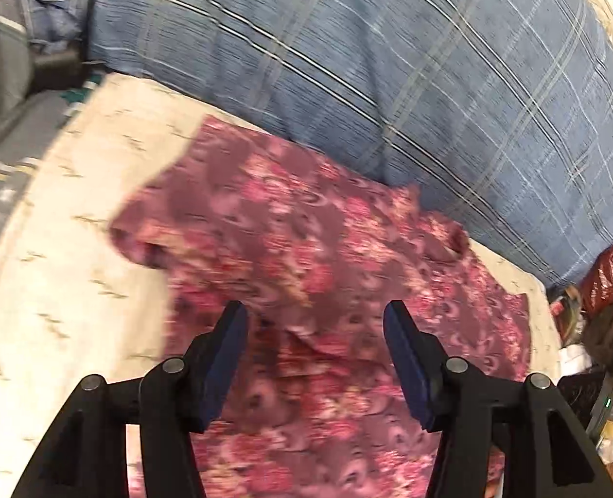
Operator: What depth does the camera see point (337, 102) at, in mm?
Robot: ~269 millimeters.
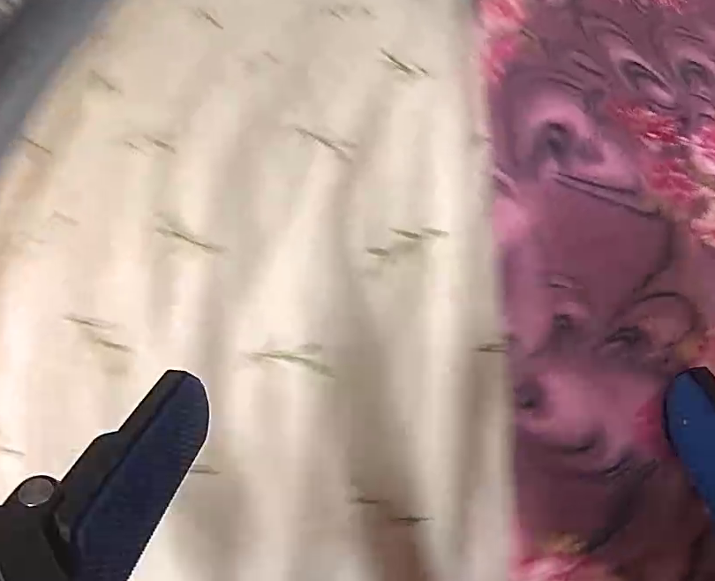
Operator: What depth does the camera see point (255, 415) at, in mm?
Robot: ~160 millimeters.
